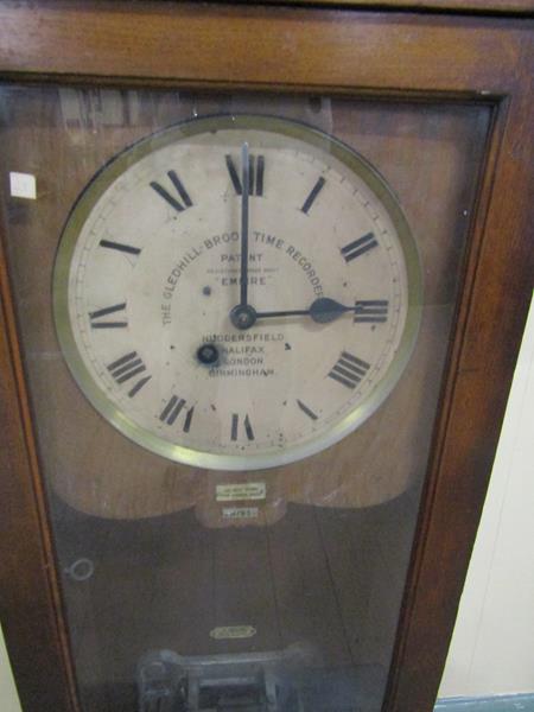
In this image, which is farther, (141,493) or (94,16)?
(141,493)

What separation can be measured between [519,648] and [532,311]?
689mm

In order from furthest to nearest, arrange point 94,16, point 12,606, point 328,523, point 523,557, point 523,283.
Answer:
1. point 523,557
2. point 328,523
3. point 12,606
4. point 523,283
5. point 94,16

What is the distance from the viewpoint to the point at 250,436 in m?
0.71

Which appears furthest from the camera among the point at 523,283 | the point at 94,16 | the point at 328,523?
the point at 328,523

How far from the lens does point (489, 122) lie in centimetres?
53

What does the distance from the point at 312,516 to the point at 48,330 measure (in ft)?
1.32

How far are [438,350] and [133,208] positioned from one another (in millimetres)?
354

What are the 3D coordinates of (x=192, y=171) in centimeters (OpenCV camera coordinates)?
(-7, -18, 59)

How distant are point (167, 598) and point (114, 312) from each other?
0.44 m

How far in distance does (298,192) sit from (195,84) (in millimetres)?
156

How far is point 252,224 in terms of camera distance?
609 millimetres

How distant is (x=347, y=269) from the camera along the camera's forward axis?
63 cm

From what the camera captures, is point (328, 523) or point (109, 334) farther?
point (328, 523)

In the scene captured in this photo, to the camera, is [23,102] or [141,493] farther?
[141,493]

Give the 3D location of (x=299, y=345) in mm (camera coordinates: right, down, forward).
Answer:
(36, -11, 666)

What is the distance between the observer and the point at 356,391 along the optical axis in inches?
27.3

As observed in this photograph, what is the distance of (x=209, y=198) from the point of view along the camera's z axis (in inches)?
23.5

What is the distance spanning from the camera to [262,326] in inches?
25.6

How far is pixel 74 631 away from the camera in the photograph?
2.44 feet

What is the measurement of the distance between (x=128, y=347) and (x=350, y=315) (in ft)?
0.80

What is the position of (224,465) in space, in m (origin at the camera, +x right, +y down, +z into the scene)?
(-0.05, 0.13, 0.72)

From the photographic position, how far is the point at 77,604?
75 cm
